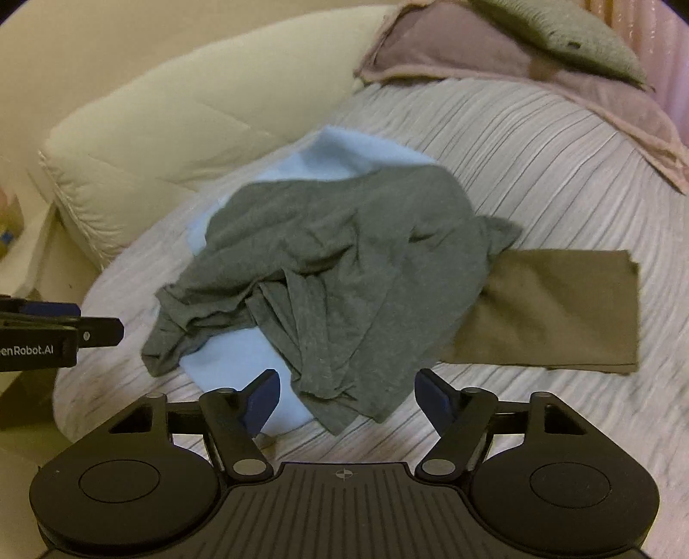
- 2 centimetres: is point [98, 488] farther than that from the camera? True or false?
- true
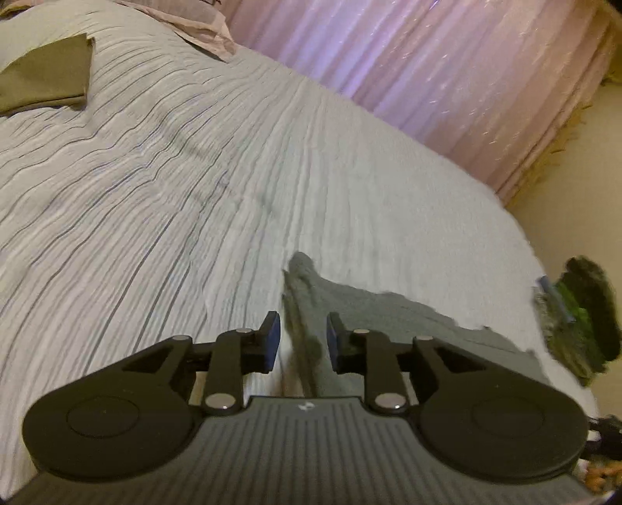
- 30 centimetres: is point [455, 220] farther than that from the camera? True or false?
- true
